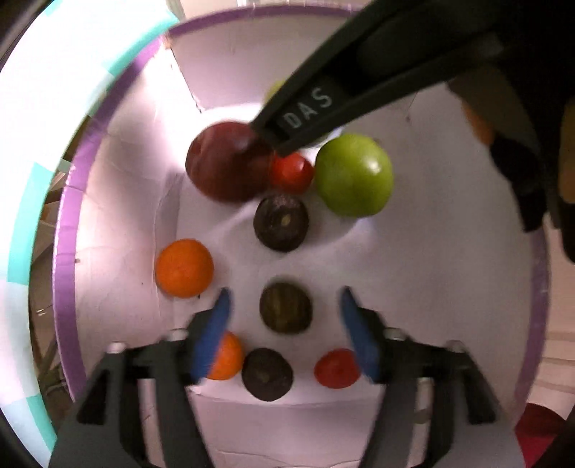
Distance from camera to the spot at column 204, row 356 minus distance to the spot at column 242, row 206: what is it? -10.3cm
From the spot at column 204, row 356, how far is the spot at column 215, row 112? 22.1cm
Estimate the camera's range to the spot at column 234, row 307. 16.4cm
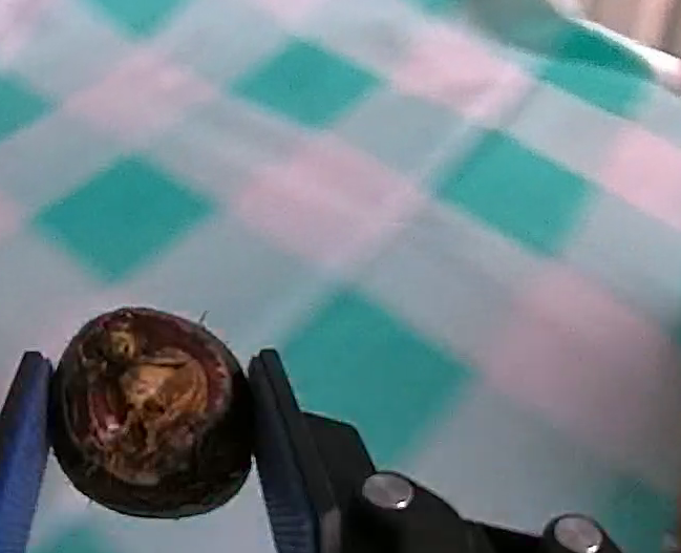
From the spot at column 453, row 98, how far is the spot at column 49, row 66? 20.5cm
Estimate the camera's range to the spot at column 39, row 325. 19.7cm
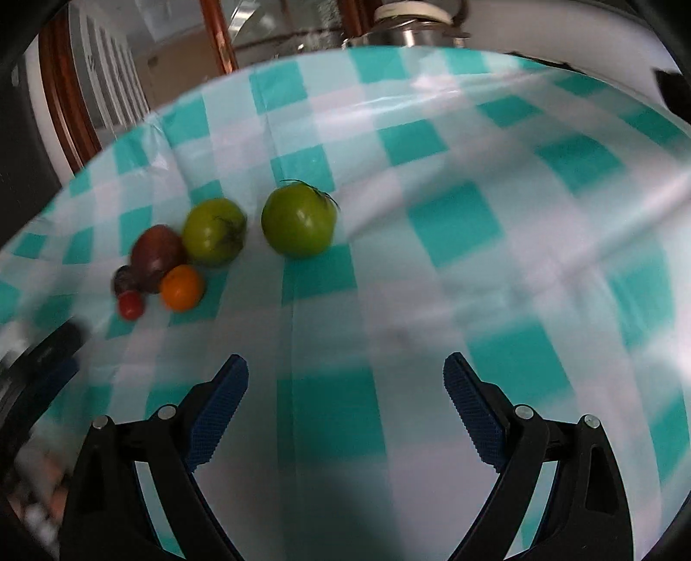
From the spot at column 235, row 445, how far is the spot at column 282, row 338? 7.5cm
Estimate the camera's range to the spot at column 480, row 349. 13.6cm
